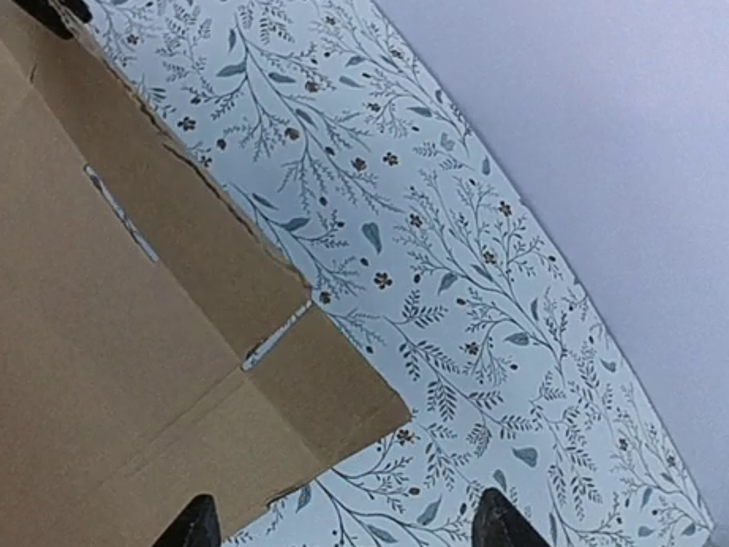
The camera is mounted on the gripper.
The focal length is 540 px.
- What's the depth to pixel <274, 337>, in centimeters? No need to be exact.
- about 20 cm
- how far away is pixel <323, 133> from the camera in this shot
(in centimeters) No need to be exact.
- about 54 cm
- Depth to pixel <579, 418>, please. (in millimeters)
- about 521 mm
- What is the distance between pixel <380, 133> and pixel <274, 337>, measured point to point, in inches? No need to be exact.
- about 16 in
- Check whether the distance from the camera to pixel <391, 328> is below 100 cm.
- yes
